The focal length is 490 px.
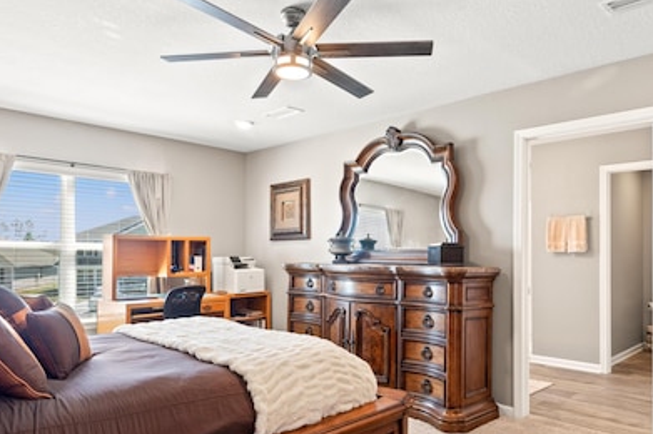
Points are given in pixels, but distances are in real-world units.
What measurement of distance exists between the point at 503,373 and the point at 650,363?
2926mm

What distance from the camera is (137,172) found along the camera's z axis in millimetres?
5185

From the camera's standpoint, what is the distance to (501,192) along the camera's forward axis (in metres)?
3.86

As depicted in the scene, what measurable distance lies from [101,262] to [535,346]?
4978 mm

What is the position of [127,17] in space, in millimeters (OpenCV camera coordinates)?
(-1086, -1085, 2687)

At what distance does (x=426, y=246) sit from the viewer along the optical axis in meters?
4.22

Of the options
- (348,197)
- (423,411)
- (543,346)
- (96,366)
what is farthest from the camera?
(543,346)

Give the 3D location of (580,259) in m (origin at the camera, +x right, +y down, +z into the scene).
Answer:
(2.85, 0.49, 5.48)

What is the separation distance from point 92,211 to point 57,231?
0.39 meters

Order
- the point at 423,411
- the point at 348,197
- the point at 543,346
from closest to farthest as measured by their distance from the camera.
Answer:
the point at 423,411 → the point at 348,197 → the point at 543,346

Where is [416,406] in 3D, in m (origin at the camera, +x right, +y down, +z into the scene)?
(0.68, 1.43, 3.61)

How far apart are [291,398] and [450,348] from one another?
178 centimetres

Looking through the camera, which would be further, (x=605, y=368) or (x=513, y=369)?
(x=605, y=368)

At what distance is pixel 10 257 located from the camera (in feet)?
14.4

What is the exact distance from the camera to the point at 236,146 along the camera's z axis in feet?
19.2

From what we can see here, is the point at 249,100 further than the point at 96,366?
Yes

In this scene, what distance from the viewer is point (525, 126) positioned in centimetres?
377

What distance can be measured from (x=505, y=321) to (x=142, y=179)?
384 cm

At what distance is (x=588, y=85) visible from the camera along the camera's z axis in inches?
137

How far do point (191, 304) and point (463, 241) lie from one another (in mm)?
2450

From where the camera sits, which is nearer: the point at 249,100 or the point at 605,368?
the point at 249,100

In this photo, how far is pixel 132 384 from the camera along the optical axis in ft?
5.54

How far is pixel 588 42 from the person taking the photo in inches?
120
